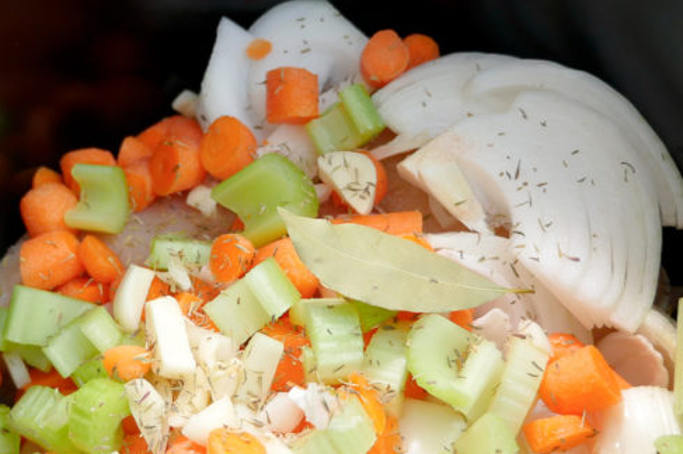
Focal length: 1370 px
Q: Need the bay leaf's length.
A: 5.4 cm
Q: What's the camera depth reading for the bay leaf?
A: 33.7 cm
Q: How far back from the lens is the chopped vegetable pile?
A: 33.2 cm
